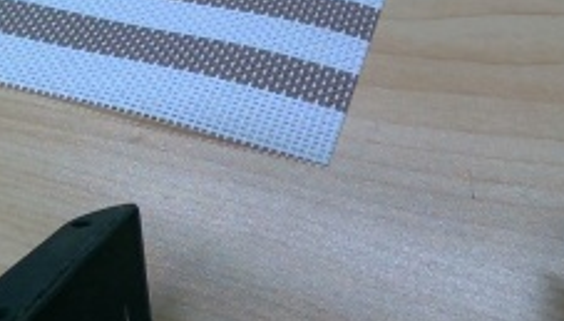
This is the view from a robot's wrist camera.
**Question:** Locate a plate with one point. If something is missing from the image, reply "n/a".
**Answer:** n/a

**Question:** At what distance from the camera does the spot at (209, 138) appear? Roughly is fine.
**Answer:** 12 centimeters.

**Question:** Where along the depth axis is the spot at (523, 41), counting from the camera? Roughly is fine.
**Answer:** 13 centimeters.

**Question:** Point to the striped placemat, then give the depth in centimeters. If something is missing from the image, reply "n/a".
**Answer:** (108, 11), 15 centimeters

